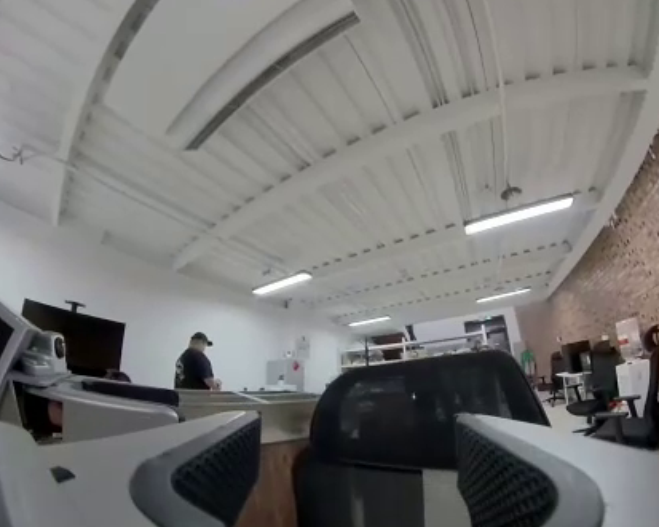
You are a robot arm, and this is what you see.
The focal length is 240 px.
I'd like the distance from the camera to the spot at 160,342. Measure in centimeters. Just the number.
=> 312.9
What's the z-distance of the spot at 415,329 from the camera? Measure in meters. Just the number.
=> 4.975
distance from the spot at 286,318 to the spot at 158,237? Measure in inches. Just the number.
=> 118.4
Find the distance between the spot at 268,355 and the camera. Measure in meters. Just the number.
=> 4.563
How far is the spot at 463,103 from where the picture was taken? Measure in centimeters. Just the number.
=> 146.7
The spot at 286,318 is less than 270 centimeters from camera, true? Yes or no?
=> No.
